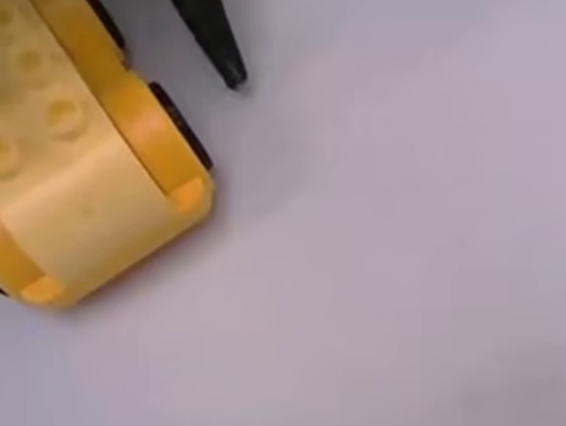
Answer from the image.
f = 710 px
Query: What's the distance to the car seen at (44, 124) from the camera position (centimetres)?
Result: The depth is 17 centimetres.
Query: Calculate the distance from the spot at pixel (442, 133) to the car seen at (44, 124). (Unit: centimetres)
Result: 10 centimetres or so.
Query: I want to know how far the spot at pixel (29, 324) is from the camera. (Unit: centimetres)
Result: The spot at pixel (29, 324) sits about 20 centimetres away.
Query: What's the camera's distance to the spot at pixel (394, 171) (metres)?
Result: It's 0.20 metres away.
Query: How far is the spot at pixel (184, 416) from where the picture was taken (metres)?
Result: It's 0.18 metres away.
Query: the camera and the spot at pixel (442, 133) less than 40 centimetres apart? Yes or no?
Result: yes
